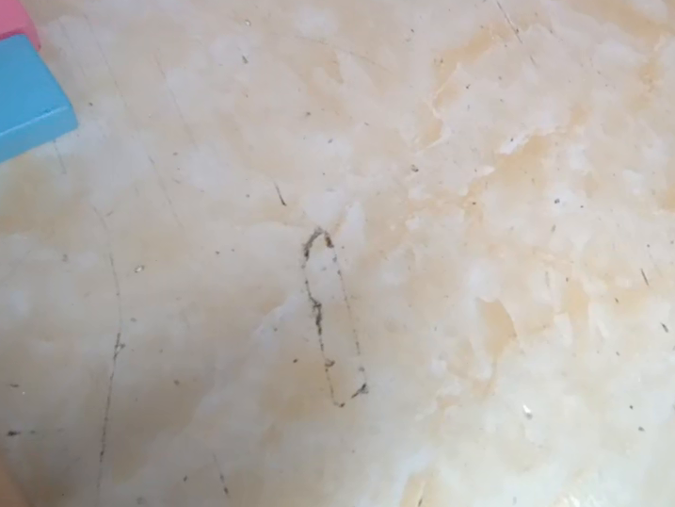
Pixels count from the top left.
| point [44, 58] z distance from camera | 233 mm |
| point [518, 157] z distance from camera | 258 mm |
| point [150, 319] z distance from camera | 216 mm |
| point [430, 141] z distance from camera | 252 mm |
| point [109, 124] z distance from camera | 231 mm |
